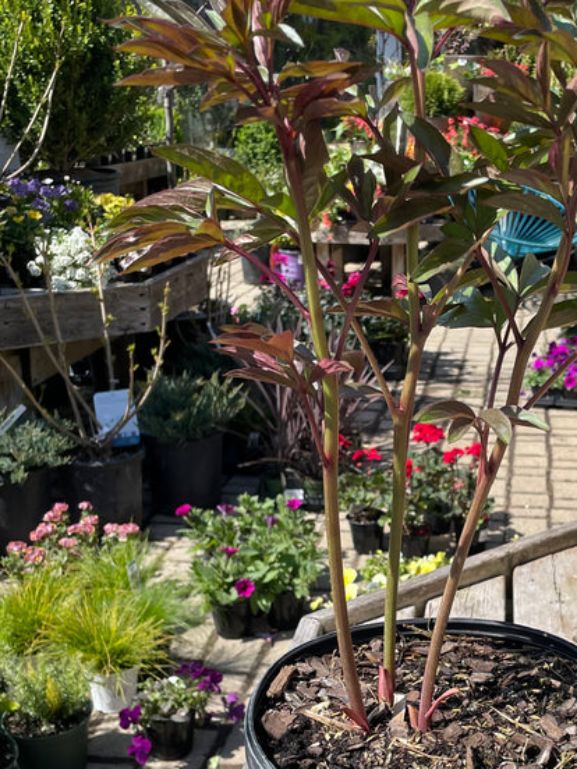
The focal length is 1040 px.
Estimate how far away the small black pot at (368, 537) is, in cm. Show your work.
Endpoints: (365, 519), (365, 555)
Actual size ≈ 14.7 cm
Size in the image = 555 - 519 = 36 px
Distance from the camera = focal length × actual size / size in the image = 1040 × 14.7 / 36 = 424.7 cm
